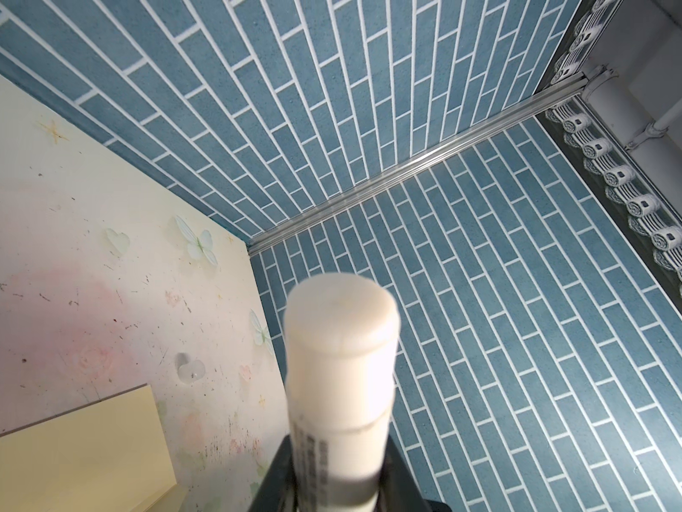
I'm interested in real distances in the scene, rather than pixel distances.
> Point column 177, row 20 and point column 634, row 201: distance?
Roughly 92.5 cm.
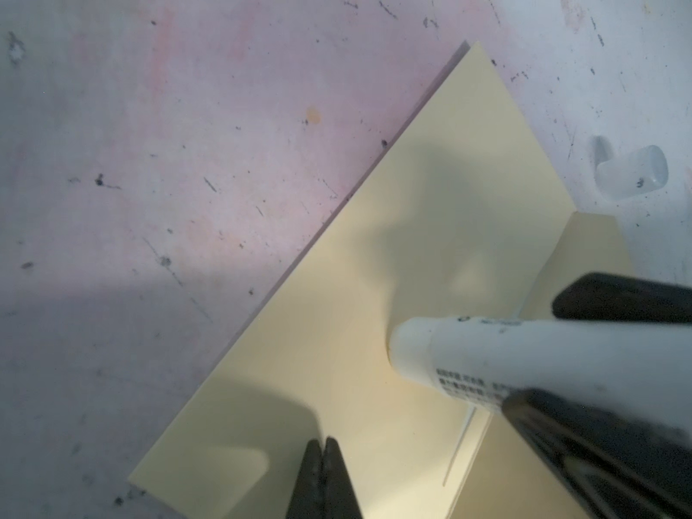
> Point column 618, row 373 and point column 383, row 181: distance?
Roughly 9.0 cm.
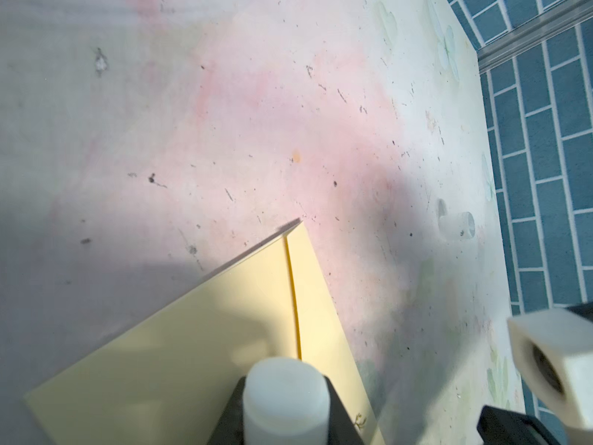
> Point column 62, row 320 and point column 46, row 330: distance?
Roughly 0.4 cm.
